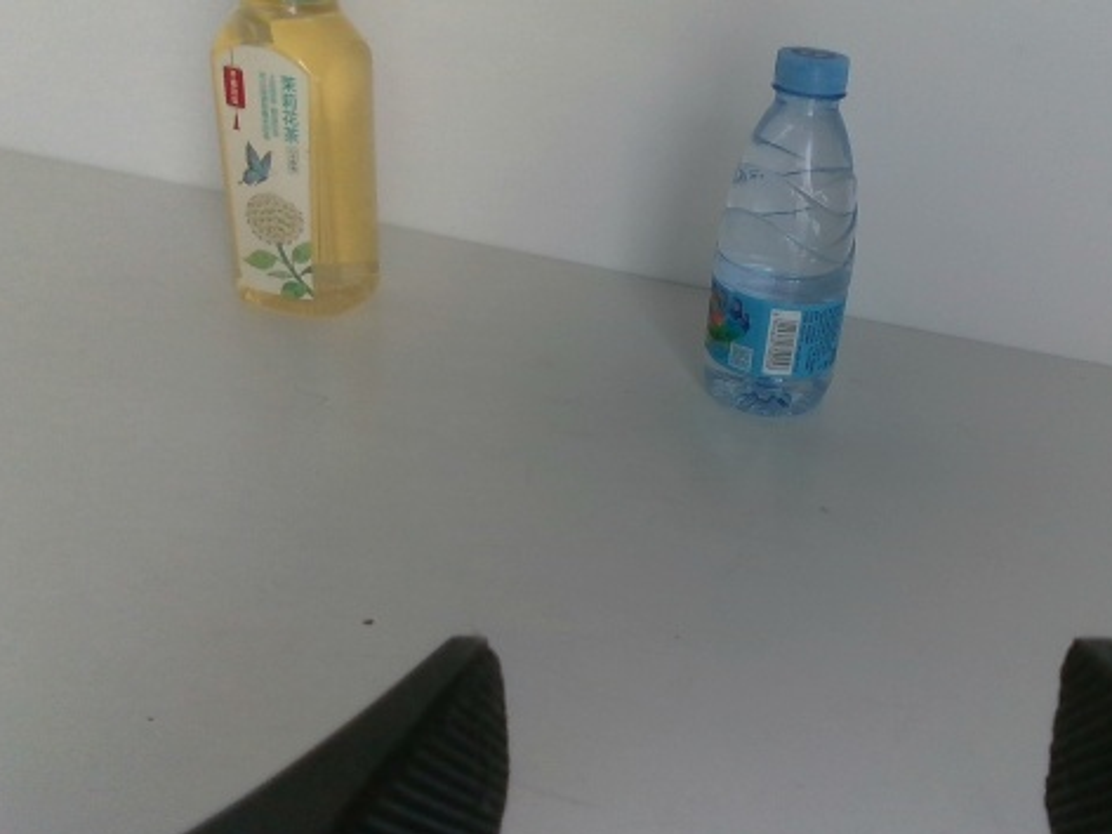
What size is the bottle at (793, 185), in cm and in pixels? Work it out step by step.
Physical span ≈ 16.8 cm
Edges: (764, 415), (811, 48)
Span in the image = √((811 - 764)² + (415 - 48)²) = 370 px
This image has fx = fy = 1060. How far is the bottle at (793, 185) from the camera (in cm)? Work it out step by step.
Distance = focal length · physical span / span in the image = 1060 · 16.8 / 370 = 48.1 cm
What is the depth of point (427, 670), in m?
0.105
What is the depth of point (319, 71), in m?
0.502
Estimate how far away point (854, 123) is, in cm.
59.0
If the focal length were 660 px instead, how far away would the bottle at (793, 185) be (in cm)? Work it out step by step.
Distance = focal length · physical span / span in the image = 660 · 16.8 / 370 = 30.0 cm
